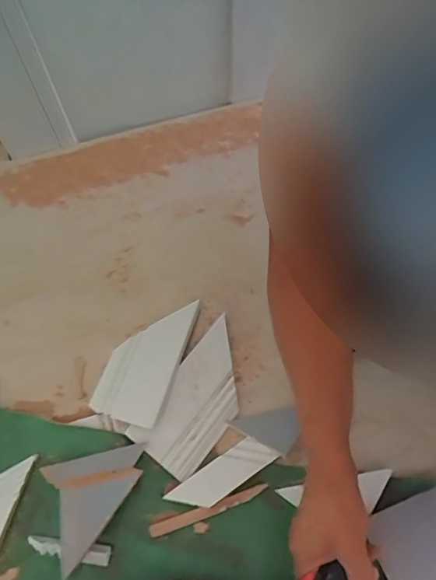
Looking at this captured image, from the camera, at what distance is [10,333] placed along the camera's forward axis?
2.107 feet

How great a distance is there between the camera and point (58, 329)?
64.1 centimetres

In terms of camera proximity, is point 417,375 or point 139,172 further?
point 139,172

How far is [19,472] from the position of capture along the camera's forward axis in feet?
1.798

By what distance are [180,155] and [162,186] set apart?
0.077 metres

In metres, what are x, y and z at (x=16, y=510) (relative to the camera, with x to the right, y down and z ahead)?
(-0.238, 0.261, 0.535)

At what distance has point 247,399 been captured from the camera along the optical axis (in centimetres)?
59.1

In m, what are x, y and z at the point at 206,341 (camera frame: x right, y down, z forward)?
(-0.015, 0.071, 0.619)

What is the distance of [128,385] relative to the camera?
587 mm

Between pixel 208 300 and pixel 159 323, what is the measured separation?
7.8 centimetres

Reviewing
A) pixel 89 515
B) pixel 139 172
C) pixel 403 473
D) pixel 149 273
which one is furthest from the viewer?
pixel 139 172

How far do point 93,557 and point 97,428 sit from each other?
0.141 metres

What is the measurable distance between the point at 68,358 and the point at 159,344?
0.128 meters

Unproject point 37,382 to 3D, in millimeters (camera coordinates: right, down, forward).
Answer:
(-242, 125, 607)

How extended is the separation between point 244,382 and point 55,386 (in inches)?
9.97

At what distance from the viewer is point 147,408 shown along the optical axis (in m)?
0.567

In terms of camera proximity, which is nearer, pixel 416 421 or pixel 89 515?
pixel 89 515

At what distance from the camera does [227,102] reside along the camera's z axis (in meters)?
0.837

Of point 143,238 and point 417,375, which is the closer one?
point 417,375

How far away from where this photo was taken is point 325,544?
42.3cm

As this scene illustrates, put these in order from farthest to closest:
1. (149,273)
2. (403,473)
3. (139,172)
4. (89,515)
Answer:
(139,172), (149,273), (403,473), (89,515)

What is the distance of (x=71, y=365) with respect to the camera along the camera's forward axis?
0.618 metres

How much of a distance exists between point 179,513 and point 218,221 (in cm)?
41.8
